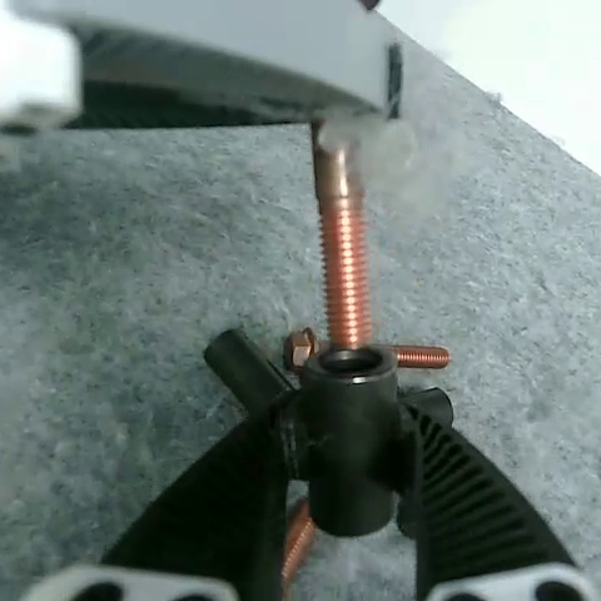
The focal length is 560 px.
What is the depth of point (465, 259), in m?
0.31
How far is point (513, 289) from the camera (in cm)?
31.0
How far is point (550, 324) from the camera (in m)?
0.30
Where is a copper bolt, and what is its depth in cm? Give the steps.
Pixel: (337, 182)
Endpoints: (335, 147), (353, 347)
Apparent size = √((353 − 335)² + (347 − 147)²) = 201 px
True size ≈ 4.0 cm
Distance = focal length × true size ÷ apparent size = 560 × 4.0 ÷ 201 = 11.1 cm
